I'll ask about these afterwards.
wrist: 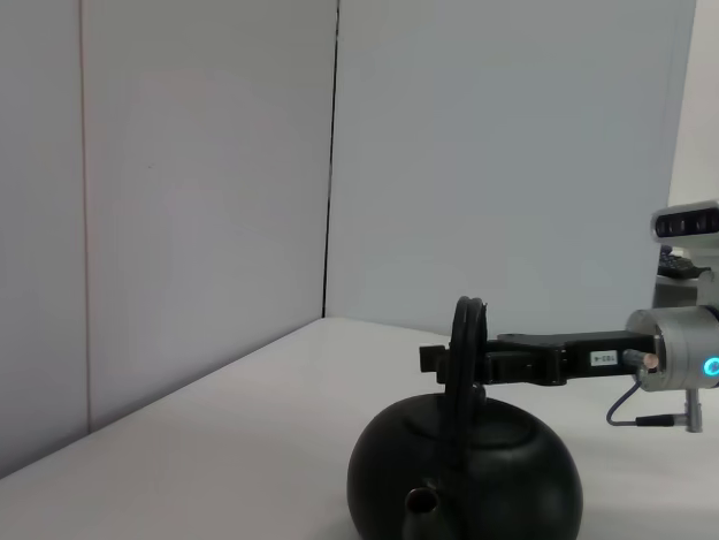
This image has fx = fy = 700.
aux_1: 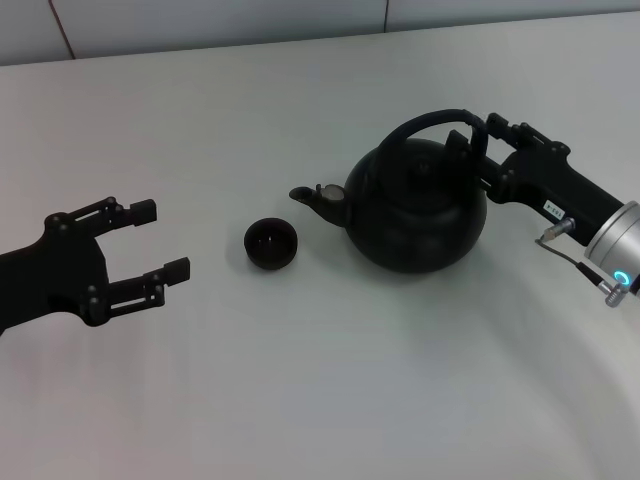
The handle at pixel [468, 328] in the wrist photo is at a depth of 40 centimeters.
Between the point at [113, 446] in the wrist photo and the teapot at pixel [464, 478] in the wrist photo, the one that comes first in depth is the teapot at pixel [464, 478] in the wrist photo.
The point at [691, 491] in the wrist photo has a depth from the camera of 52 centimeters.
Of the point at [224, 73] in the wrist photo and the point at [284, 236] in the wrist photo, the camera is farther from the point at [284, 236] in the wrist photo.
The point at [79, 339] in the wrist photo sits 56 centimeters from the camera.
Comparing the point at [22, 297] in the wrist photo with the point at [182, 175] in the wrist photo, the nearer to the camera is the point at [22, 297] in the wrist photo.
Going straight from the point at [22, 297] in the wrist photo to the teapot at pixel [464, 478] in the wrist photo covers 34 centimeters.
